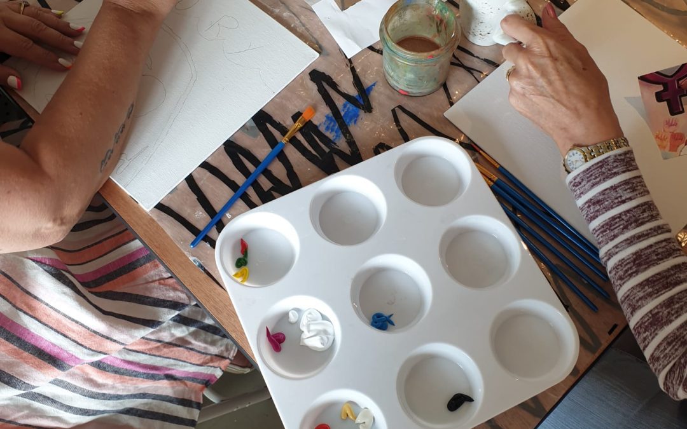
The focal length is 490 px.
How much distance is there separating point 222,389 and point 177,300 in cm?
57

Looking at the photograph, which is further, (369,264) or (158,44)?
(158,44)

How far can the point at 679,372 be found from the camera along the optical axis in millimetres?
504

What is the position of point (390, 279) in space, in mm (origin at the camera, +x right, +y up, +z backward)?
(56, -78, -588)

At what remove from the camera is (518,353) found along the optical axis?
21.4 inches

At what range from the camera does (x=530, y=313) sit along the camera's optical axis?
55cm

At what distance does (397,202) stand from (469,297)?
137 millimetres

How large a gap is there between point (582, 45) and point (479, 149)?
180 millimetres

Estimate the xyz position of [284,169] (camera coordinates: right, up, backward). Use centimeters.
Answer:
(-8, 6, -65)

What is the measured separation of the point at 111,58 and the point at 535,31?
1.78ft

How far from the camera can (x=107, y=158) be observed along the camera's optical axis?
2.07ft

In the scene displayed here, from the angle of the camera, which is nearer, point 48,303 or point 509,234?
point 509,234

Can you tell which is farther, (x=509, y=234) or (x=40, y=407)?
(x=40, y=407)

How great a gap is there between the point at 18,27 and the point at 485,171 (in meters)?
0.69

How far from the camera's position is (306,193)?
60cm

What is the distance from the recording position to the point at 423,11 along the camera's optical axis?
635mm

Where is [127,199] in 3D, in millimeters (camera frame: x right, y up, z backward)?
(-290, 21, -659)

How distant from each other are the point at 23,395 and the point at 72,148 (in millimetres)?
382

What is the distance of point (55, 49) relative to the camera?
0.73 metres

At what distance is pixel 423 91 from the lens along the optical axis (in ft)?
2.18

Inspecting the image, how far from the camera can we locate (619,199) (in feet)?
1.80
